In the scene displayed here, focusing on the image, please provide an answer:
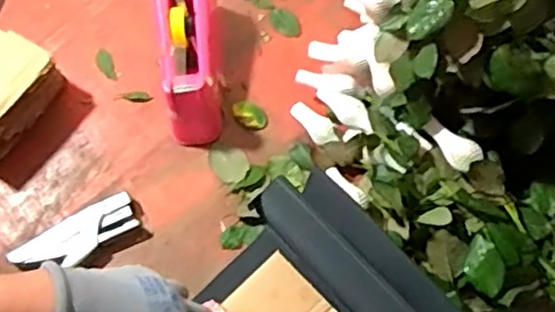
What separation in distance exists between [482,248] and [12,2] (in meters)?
0.666

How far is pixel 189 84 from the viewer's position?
74.5 cm

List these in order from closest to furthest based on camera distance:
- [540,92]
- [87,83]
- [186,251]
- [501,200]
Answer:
[540,92]
[501,200]
[186,251]
[87,83]

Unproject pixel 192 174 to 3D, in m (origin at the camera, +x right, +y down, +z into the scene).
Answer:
(-0.102, 0.022, 0.798)

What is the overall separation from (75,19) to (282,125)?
314 mm

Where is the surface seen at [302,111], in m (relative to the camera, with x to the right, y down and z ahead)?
(0.031, -0.055, 0.824)

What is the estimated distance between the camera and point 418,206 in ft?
2.374

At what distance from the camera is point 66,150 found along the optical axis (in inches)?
32.24

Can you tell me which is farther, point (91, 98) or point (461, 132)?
point (91, 98)

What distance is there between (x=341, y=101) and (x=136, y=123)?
256mm

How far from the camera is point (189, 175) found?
0.797 metres

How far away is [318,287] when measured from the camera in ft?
2.262

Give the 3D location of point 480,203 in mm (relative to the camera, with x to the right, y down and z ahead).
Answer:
(209, 49, 693)

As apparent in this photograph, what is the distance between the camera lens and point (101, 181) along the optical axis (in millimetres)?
796

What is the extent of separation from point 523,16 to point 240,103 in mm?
373

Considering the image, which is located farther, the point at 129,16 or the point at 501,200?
the point at 129,16

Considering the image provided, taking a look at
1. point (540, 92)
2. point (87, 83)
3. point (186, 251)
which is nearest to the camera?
point (540, 92)

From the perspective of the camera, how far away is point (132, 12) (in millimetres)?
892

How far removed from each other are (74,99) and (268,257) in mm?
339

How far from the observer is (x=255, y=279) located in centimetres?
68.4

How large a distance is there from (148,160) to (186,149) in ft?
0.157

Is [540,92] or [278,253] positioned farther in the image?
[278,253]

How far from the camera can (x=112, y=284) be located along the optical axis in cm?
53.1
